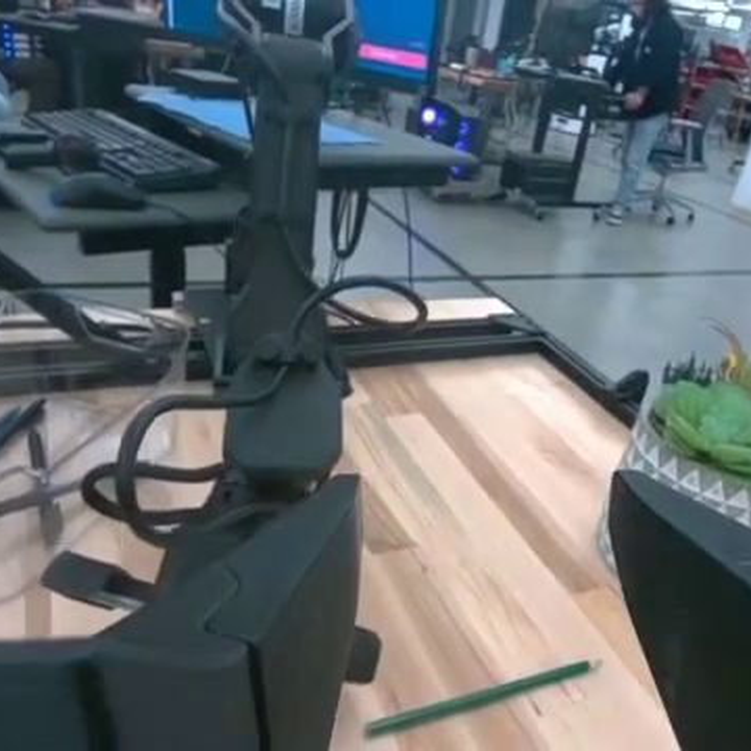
**From the camera's view, which way should the gripper move to reach the green succulent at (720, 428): right or left?**
right

**Suppose the green succulent gets bumped leftward in the photo. Does that move it toward the centre?**
yes

